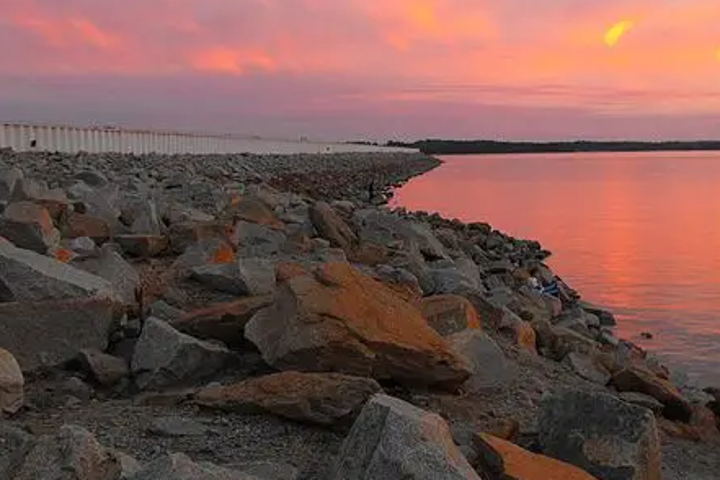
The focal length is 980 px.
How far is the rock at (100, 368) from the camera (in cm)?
504.3
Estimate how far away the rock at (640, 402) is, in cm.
615.2
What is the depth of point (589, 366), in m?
6.957
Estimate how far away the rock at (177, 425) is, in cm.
431.2
